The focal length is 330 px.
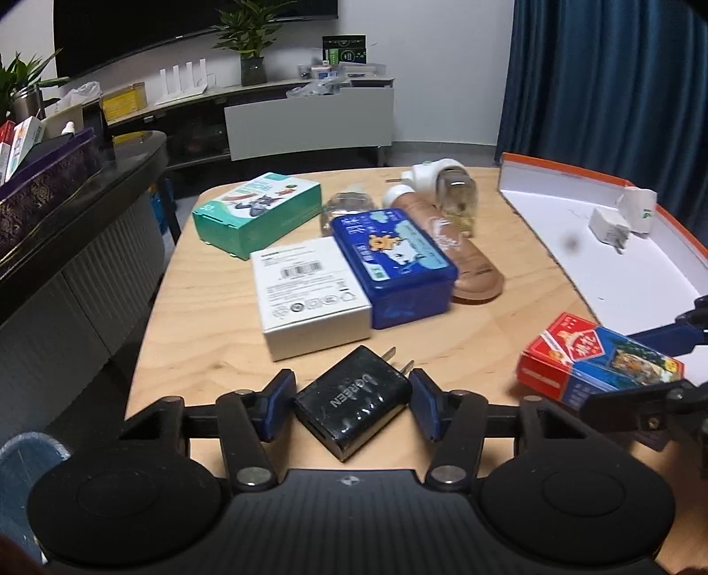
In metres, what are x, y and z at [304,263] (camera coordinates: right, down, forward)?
(-0.030, -0.024, 0.197)

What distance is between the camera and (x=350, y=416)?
0.421ft

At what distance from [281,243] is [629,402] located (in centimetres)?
25.4

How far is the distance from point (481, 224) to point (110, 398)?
0.55 metres

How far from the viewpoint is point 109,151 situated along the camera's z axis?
408 mm

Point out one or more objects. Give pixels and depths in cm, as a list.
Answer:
- blue tin (394, 266): 18.6 cm
- white box (309, 294): 17.7 cm
- green box (259, 212): 24.1 cm
- black charger (354, 405): 13.2 cm

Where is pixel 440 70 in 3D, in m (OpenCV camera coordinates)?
(0.426, -1.161, 1.300)

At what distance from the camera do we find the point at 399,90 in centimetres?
136.6

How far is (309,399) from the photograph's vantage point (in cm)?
13.3

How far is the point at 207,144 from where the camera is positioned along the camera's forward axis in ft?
3.60

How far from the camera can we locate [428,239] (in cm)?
20.9

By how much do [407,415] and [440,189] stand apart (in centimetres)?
19.5

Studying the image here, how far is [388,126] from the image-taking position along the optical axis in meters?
1.08

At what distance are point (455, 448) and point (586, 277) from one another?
0.24 m

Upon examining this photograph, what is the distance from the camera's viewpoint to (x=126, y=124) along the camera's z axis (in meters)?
0.90

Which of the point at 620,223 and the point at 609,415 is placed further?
the point at 620,223

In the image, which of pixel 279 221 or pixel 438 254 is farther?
pixel 279 221

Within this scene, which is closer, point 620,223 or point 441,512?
point 441,512
